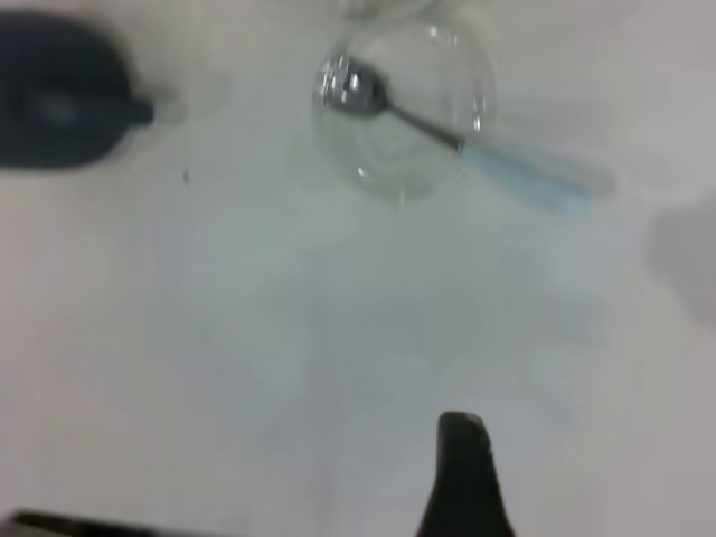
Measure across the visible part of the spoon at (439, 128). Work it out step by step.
Actual size: about 13.6 cm
Opposite edges: (323, 74), (588, 198)
Size in pixels = sqrt((588 - 323)^2 + (198 - 74)^2) = 293 px
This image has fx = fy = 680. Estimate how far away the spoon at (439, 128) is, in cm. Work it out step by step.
Depth = focal length * actual size / size in pixels = 680 * 13.6 / 293 = 31.6 cm
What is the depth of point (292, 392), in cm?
39.0
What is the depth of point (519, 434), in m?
0.33
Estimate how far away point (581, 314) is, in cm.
30.2
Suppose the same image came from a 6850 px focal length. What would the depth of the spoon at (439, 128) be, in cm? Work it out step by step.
Depth = focal length * actual size / size in pixels = 6850 * 13.6 / 293 = 318.0 cm
